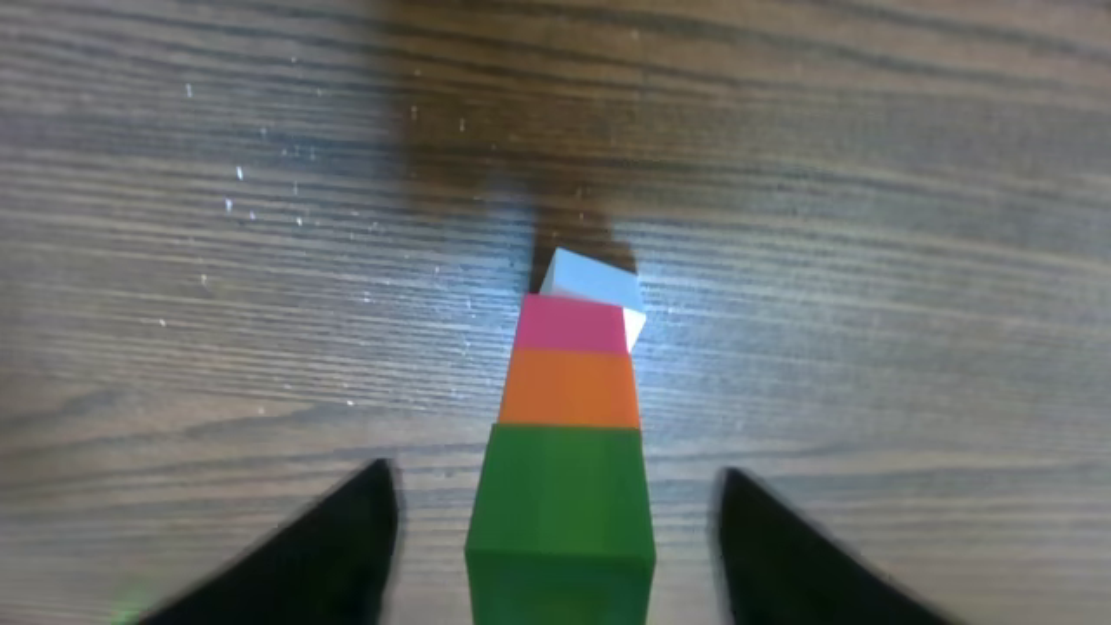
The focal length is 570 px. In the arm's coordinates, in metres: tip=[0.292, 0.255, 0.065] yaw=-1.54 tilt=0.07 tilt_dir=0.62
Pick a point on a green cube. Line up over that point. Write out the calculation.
Green cube: at (559, 495)
Spot straight below the gripper: (554, 493)
Gap right in the image: about 0.001 m
Gap up in the image: about 0.010 m
Image right, in the arm's axes = (cos(yaw), sin(yaw)) = (cos(-1.54), sin(-1.54)) = (0.031, -1.000)
Image up, in the arm's axes = (-sin(yaw), cos(yaw)) = (1.000, 0.031)
Move = gap right * image right + gap up * image up = 0.001 * (0.031, -1.000) + 0.010 * (1.000, 0.031) = (0.010, -0.001) m
Goal = tip + move = (0.292, 0.255) + (0.010, -0.001) = (0.302, 0.254) m
Distance to move = sqrt(0.010^2 + (-0.001)^2) = 0.010 m
Lined up before moving (within 0.02 m)? 0.010 < 0.02, so yes
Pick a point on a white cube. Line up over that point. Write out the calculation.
White cube: at (594, 278)
Spot straight below the gripper: (554, 493)
Gap right in the image: about 0.007 m
Gap up in the image: about 0.013 m
Image right, in the arm's axes = (cos(yaw), sin(yaw)) = (cos(-1.54), sin(-1.54)) = (0.031, -1.000)
Image up, in the arm's axes = (-sin(yaw), cos(yaw)) = (1.000, 0.031)
Move = gap right * image right + gap up * image up = 0.007 * (0.031, -1.000) + 0.013 * (1.000, 0.031) = (0.013, -0.007) m
Goal = tip + move = (0.292, 0.255) + (0.013, -0.007) = (0.305, 0.248) m
Distance to move = sqrt(0.013^2 + (-0.007)^2) = 0.015 m
Lined up before moving (within 0.02 m)? 0.015 < 0.02, so yes
